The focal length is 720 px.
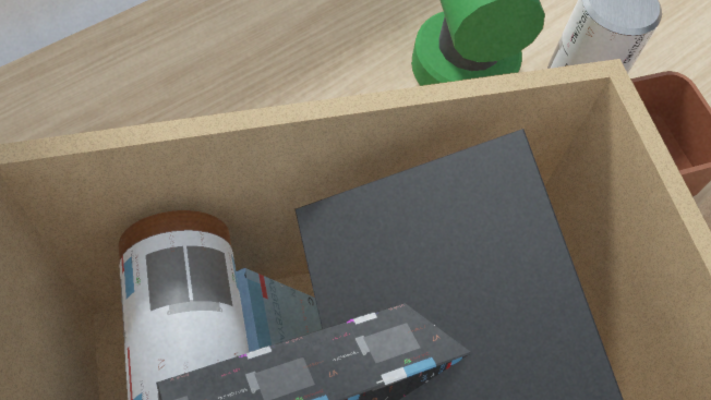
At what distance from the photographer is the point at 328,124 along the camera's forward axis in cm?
41.6

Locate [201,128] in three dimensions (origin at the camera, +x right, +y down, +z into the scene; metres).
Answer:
(-0.085, -0.040, 0.399)

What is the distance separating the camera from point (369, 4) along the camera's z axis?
2.477 ft

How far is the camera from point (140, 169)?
412 mm

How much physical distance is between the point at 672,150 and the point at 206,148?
18.95 inches

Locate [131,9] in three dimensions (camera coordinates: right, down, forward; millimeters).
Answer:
(-223, -191, 726)

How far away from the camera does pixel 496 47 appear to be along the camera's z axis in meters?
0.630

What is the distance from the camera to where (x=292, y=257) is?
22.17 inches

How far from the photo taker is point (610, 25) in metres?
0.618

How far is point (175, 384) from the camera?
34.7 cm

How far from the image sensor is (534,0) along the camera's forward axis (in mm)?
587

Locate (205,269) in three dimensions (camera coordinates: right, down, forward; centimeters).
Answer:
(-8.8, 4.1, 42.7)

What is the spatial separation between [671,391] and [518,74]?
21.5cm

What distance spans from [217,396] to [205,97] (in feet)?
1.286

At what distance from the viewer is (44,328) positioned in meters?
0.420
